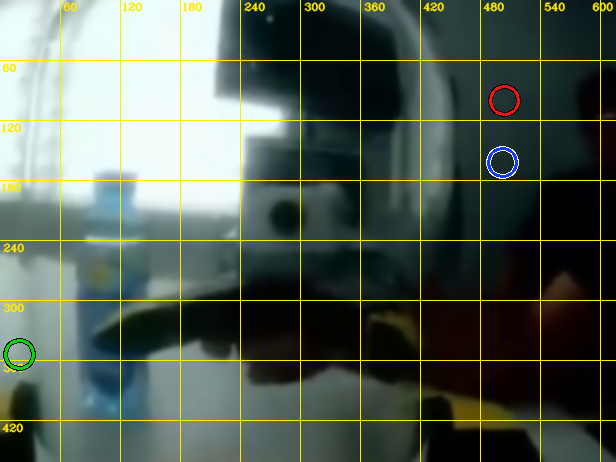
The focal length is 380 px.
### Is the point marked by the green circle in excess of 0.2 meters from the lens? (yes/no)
yes

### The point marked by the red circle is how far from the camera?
The camera sees the point marked by the red circle at a depth of 1.23 meters.

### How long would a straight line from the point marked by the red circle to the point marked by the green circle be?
Straight-line distance, the point marked by the red circle to the point marked by the green circle: 1.53 meters.

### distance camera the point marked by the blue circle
In this image, the depth of the point marked by the blue circle is roughly 1.23 meters.

